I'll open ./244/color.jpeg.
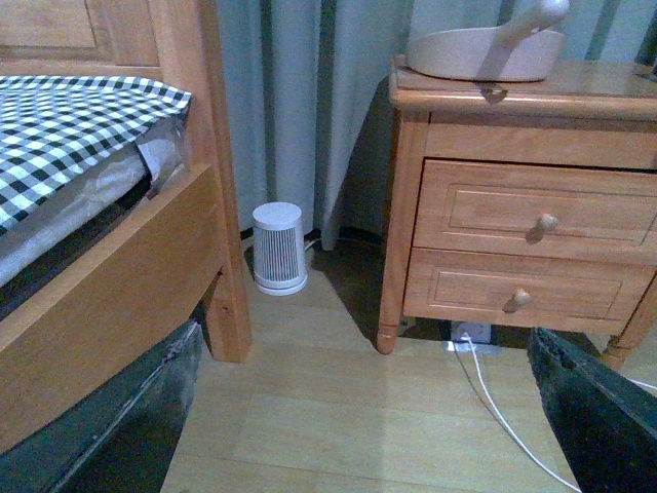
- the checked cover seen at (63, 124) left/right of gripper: Left
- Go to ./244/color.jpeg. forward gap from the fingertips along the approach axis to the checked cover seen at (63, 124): 30 cm
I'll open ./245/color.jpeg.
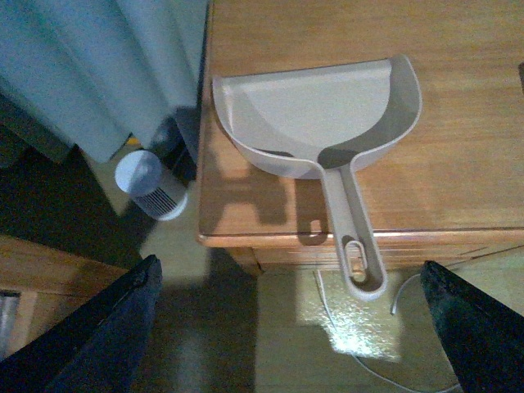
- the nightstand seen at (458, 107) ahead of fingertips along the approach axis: 31 cm
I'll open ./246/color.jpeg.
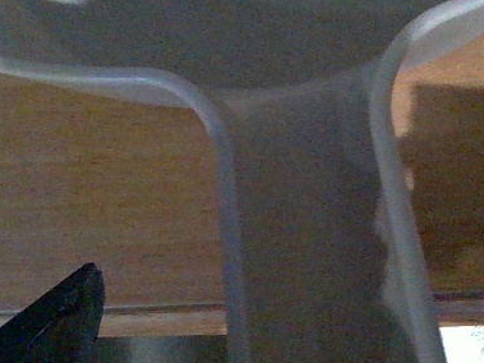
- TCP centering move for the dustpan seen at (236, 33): Left: 2 cm and up: 3 cm
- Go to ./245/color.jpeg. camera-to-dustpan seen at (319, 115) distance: 40 cm
